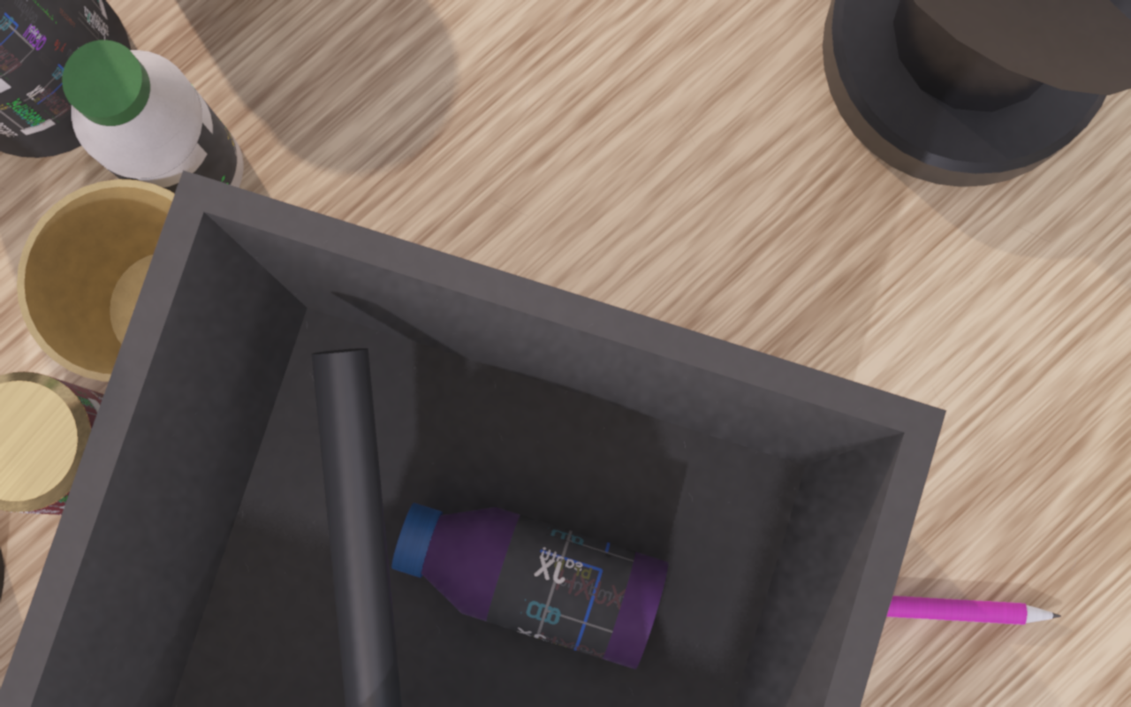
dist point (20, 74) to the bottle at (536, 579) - 0.294 m
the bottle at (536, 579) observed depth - 0.688 m
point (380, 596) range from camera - 0.631 m
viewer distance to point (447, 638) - 0.733 m
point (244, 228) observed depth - 0.544 m
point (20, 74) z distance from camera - 0.660 m
